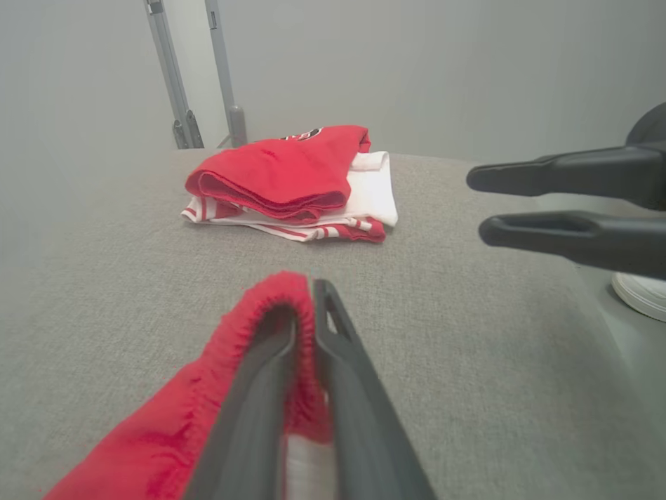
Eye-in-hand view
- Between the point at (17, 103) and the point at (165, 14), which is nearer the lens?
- The point at (17, 103)
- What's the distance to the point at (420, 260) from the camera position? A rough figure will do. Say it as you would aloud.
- Two hundred fifty-nine millimetres
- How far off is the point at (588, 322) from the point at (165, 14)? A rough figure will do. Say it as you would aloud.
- Nine hundred seventy-one millimetres
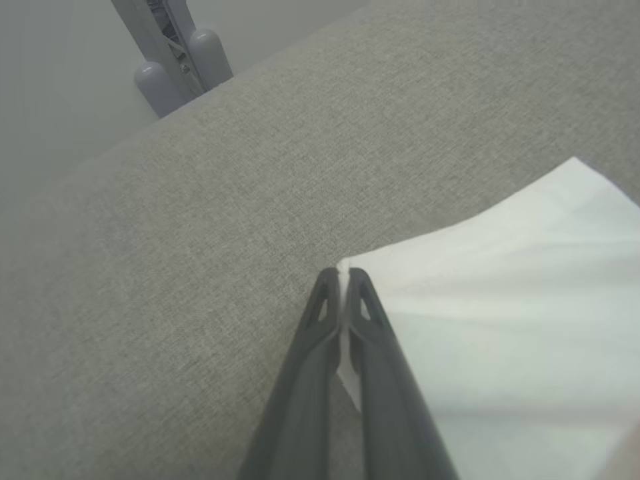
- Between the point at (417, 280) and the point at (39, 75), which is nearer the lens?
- The point at (417, 280)
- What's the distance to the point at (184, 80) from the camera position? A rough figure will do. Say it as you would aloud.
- Four hundred thirty-five millimetres
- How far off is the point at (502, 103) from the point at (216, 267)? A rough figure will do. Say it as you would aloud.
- One hundred sixty-nine millimetres
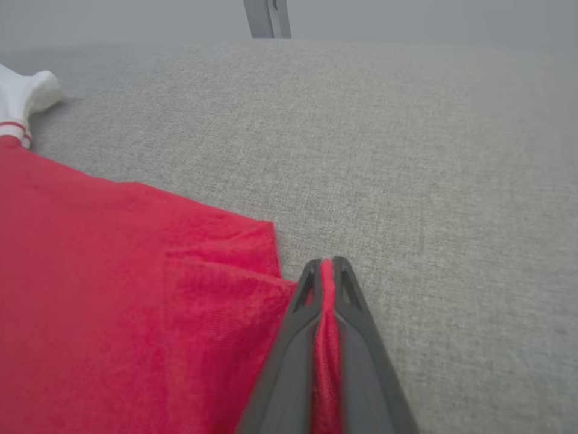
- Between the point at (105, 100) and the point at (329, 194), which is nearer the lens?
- The point at (329, 194)
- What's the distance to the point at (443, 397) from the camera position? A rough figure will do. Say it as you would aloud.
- Seventy millimetres
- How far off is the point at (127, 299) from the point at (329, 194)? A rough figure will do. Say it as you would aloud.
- Eighty millimetres
